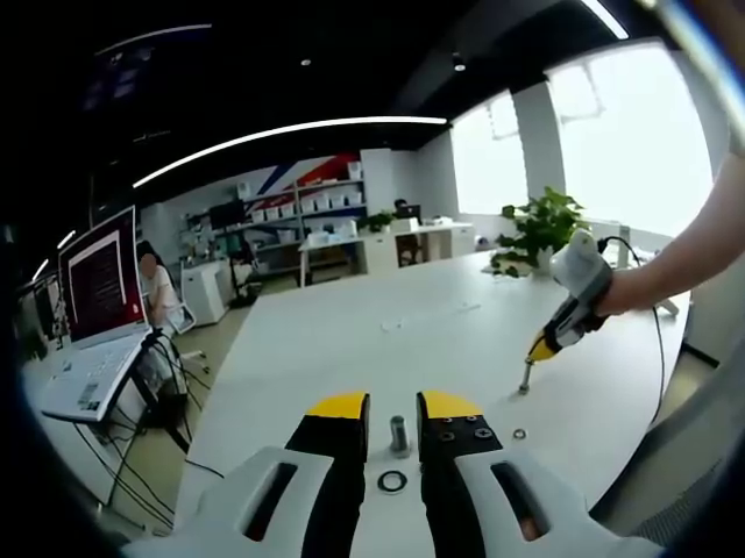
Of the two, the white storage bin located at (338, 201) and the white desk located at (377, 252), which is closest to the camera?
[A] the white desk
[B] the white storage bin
A
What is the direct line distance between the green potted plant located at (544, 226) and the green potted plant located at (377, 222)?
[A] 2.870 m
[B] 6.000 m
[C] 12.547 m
A
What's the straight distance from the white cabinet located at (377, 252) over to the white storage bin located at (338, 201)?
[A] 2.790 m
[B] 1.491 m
A
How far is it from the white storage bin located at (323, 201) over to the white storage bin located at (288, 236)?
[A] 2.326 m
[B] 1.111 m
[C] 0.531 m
B
